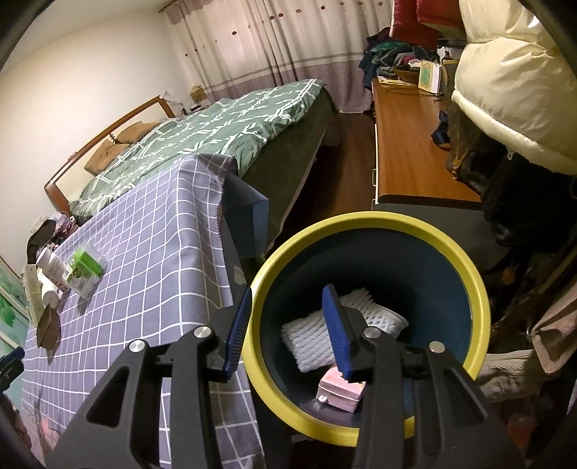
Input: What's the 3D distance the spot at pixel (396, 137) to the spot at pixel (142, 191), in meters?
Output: 0.711
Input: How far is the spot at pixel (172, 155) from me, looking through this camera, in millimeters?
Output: 1076
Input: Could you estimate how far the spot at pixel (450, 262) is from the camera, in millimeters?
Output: 186
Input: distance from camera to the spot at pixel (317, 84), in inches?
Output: 59.9
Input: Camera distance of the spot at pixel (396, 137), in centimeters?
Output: 60.4
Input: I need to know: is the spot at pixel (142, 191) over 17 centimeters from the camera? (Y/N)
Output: Y
